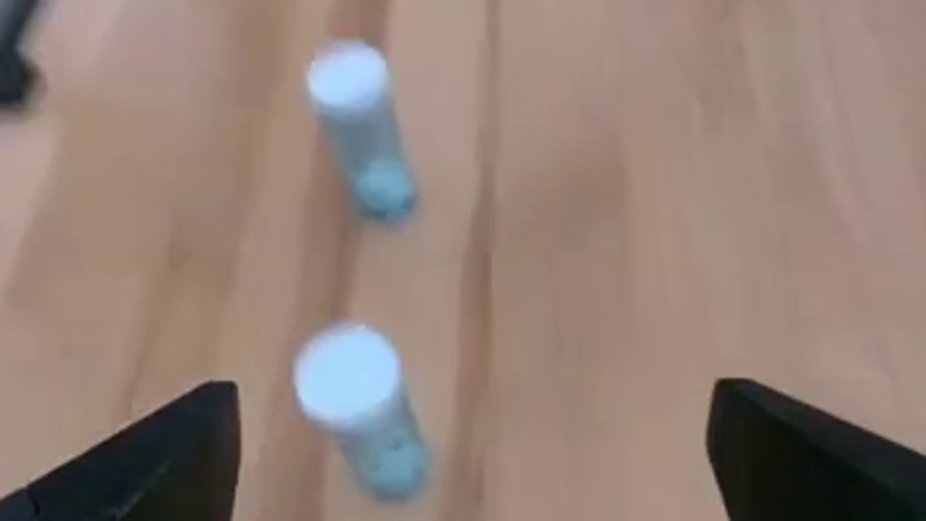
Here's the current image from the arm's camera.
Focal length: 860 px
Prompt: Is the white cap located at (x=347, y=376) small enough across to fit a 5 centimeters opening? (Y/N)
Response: Y

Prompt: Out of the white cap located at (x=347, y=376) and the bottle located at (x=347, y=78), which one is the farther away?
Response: the bottle

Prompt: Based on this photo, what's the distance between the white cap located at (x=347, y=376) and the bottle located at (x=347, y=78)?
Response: approximately 0.104 meters

